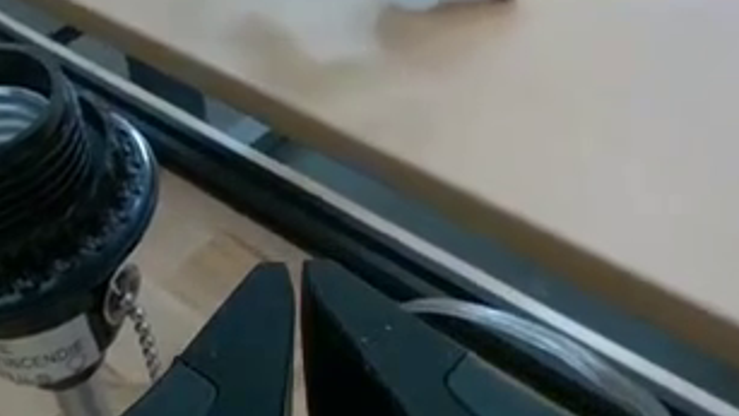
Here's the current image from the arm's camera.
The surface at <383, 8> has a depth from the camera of 20 inches.
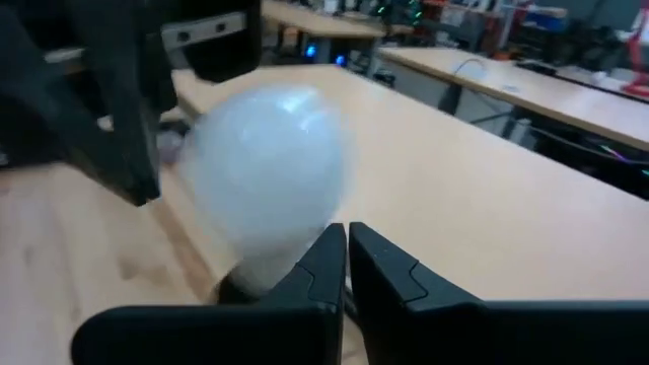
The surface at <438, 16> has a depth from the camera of 149 inches.
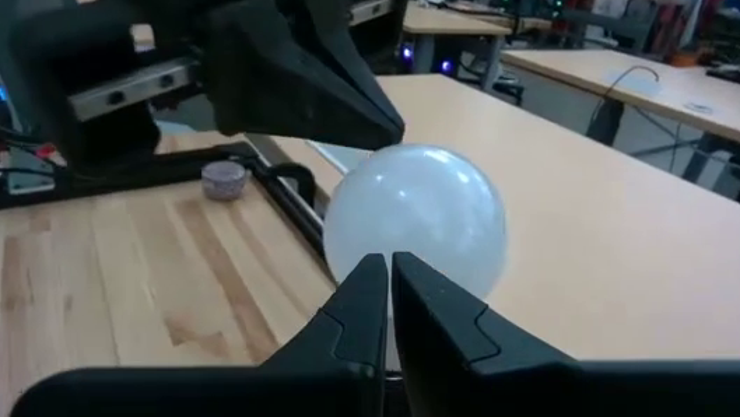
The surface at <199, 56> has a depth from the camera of 7 inches.
